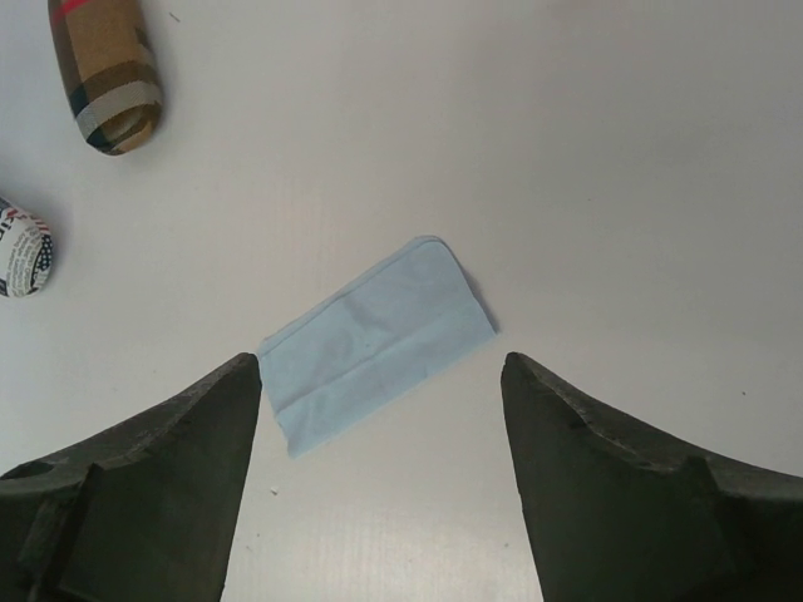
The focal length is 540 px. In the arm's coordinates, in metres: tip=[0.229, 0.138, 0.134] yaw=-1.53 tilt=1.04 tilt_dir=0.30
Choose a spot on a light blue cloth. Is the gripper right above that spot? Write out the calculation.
Light blue cloth: pixel (398, 326)
Spot straight below the gripper: (484, 360)
Offset right in the image ≈ -0.046 m
Offset up in the image ≈ 0.017 m
Image right, in the arm's axes = (cos(yaw), sin(yaw)) = (cos(-1.53), sin(-1.53)) = (0.041, -0.999)
Image up, in the arm's axes = (-sin(yaw), cos(yaw)) = (0.999, 0.041)
Move = offset right × image right + offset up × image up = -0.046 × (0.041, -0.999) + 0.017 × (0.999, 0.041) = (0.015, 0.047) m
Target = tip + move = (0.229, 0.138) + (0.015, 0.047) = (0.244, 0.185) m
Distance to move = √(0.015² + 0.047²) = 0.049 m
Lined up (within 0.02 m)? 0.049 ≥ 0.02, so no
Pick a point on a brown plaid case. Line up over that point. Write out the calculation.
Brown plaid case: pixel (106, 59)
Spot straight below the gripper: (484, 360)
Offset right in the image ≈ -0.242 m
Offset up in the image ≈ 0.197 m
Image right, in the arm's axes = (cos(yaw), sin(yaw)) = (cos(-1.53), sin(-1.53)) = (0.041, -0.999)
Image up, in the arm's axes = (-sin(yaw), cos(yaw)) = (0.999, 0.041)
Move = offset right × image right + offset up × image up = -0.242 × (0.041, -0.999) + 0.197 × (0.999, 0.041) = (0.187, 0.250) m
Target = tip + move = (0.229, 0.138) + (0.187, 0.250) = (0.416, 0.388) m
Distance to move = √(0.187² + 0.250²) = 0.312 m
Already lined up (within 0.02 m)? 0.312 ≥ 0.02, so no
